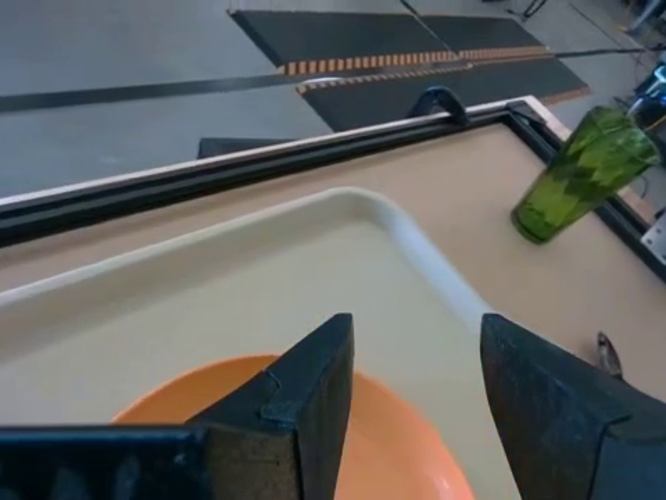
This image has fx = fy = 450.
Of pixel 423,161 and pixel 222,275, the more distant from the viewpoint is pixel 423,161.
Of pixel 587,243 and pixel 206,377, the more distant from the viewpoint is pixel 587,243.
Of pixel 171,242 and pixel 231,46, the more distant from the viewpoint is pixel 231,46.
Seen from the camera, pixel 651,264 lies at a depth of 24.0 inches.
